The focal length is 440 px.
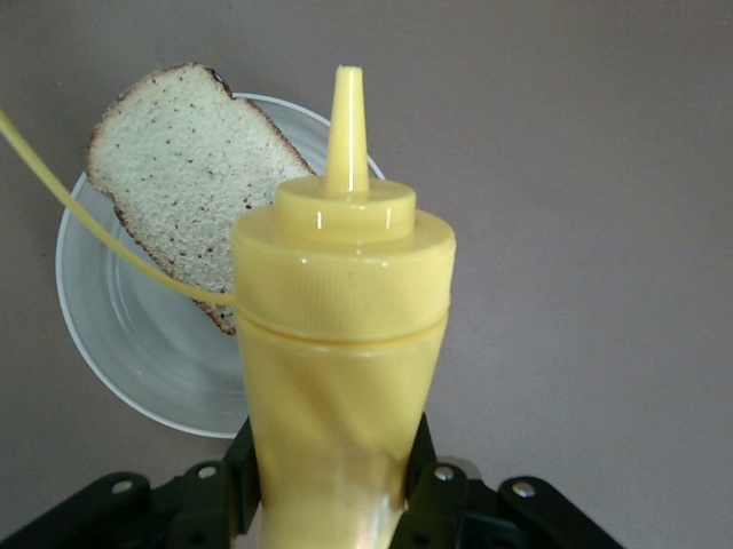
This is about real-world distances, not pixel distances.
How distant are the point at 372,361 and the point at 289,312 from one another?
0.072 feet

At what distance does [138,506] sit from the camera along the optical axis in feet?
0.34

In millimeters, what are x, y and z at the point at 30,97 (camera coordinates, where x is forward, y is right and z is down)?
(264, -203, -108)

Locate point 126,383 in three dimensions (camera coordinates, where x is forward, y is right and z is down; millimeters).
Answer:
(253, -140, 62)

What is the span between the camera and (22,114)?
26.3 centimetres

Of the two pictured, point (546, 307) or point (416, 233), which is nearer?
point (416, 233)

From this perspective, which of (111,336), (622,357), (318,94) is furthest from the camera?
(622,357)

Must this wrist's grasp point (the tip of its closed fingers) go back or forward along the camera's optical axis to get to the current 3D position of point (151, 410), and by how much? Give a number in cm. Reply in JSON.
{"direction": "forward", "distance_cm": 8.8}

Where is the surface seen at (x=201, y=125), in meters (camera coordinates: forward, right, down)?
(0.240, -0.091, -0.083)

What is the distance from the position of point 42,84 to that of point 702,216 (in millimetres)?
445

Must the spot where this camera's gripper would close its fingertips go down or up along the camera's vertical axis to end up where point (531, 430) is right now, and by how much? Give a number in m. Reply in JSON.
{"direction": "down", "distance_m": 0.046}

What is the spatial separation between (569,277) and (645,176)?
0.09 m

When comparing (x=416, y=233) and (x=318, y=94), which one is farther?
(x=318, y=94)

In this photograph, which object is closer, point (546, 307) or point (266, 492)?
point (266, 492)

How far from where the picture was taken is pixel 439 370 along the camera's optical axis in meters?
0.29

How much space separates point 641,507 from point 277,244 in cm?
35.0

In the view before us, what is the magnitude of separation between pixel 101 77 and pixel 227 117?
3.81 inches

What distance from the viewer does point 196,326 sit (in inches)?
10.76

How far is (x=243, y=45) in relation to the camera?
0.28 m

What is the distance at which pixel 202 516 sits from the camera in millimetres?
92

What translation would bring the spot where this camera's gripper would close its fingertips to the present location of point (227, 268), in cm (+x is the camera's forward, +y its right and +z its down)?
(9.4, -7.2, -6.5)

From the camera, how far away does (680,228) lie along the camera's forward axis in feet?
1.03

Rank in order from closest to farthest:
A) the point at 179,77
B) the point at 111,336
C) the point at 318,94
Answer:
1. the point at 179,77
2. the point at 111,336
3. the point at 318,94

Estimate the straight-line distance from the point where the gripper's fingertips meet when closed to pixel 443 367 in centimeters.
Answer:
14.4

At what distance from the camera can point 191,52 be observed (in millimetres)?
274

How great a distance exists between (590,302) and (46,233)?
35.4cm

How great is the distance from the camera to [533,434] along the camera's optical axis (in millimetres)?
302
